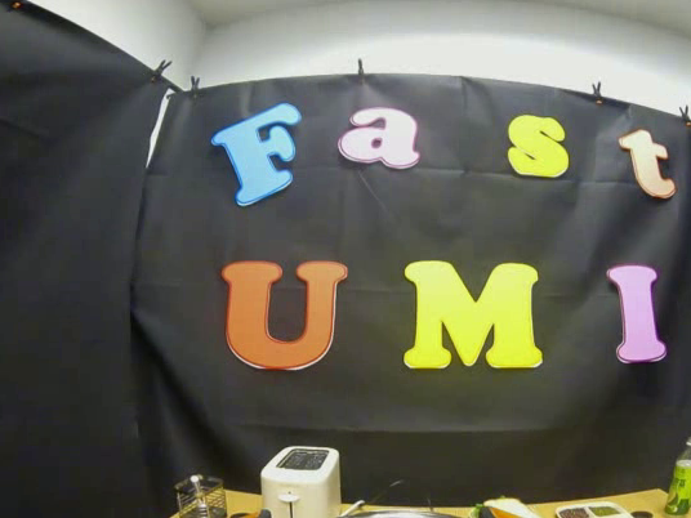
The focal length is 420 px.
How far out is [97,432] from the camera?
2.435ft

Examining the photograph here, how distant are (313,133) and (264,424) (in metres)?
0.903

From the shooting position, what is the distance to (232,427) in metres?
0.882

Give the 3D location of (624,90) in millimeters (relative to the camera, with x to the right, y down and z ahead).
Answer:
(999, -800, 1179)

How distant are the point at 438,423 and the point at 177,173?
3.447 ft

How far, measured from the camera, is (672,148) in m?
1.035

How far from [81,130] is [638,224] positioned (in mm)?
1535

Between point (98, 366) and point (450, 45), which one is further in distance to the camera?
point (450, 45)

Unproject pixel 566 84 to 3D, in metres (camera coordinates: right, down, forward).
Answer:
(0.757, -0.771, 1.223)

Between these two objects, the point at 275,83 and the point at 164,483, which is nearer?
the point at 164,483

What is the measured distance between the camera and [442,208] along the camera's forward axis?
3.471 ft

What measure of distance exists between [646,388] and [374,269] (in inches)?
31.11

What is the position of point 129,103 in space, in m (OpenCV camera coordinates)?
(-0.643, -0.561, 1.035)

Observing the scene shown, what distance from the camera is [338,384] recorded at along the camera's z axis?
2.987 ft

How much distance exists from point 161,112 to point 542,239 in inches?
48.13

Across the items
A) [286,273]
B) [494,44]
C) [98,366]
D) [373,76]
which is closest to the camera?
[98,366]

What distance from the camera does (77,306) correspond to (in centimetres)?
80.1

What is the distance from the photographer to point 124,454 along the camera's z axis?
785mm

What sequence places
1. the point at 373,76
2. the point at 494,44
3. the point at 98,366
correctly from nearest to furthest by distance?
the point at 98,366 → the point at 373,76 → the point at 494,44

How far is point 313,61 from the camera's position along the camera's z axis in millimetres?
1616

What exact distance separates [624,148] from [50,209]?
157.9 cm

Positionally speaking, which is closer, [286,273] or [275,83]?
[286,273]

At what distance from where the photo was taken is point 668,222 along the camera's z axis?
940 mm
